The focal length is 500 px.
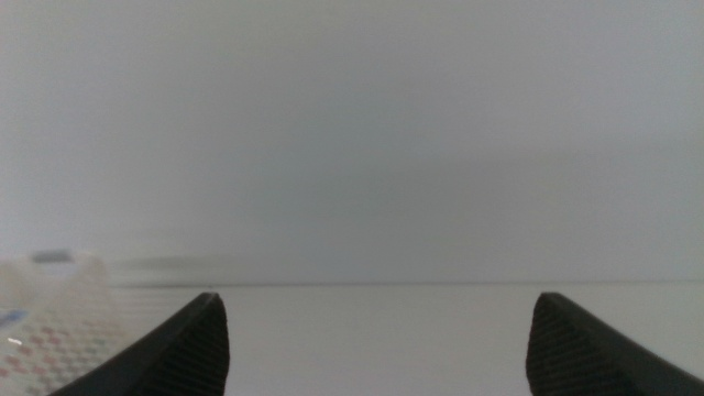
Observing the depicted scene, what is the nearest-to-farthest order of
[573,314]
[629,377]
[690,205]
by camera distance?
1. [629,377]
2. [573,314]
3. [690,205]

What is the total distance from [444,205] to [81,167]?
50.7cm

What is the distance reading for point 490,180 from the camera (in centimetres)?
53.8

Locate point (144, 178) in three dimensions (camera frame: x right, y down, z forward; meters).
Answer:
(-0.273, -0.030, 0.682)

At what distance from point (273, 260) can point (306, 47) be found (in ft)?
1.008

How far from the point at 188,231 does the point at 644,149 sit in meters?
0.569

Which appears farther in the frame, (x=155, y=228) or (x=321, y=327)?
(x=155, y=228)

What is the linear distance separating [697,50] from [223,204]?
1.768 feet

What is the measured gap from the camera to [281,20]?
1.659 feet

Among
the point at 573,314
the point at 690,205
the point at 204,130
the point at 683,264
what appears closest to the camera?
the point at 573,314

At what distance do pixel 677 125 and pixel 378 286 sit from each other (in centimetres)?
37.5

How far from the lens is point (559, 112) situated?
0.478 m

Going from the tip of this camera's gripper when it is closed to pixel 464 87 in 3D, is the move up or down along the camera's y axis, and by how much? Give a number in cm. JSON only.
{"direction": "up", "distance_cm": 14.4}

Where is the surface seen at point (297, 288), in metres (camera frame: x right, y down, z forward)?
(-0.066, 0.124, 0.698)

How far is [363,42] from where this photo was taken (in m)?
0.495

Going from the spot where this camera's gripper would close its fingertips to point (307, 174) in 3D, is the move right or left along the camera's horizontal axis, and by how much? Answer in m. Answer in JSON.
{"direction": "left", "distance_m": 0.053}

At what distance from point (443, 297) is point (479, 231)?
0.312 feet

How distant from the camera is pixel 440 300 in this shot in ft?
1.981

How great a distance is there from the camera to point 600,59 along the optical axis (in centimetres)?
44.3

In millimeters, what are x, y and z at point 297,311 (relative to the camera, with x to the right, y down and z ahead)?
(-62, 146, 652)

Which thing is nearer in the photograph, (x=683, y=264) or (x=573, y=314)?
(x=573, y=314)

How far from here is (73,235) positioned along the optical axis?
2.595 feet

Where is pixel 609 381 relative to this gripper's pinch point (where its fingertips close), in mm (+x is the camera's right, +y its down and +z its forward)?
(38, -1, -34)

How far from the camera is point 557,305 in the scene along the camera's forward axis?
0.349 ft

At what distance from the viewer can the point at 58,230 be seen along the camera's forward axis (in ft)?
2.609

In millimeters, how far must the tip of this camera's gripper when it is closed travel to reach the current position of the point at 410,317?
489
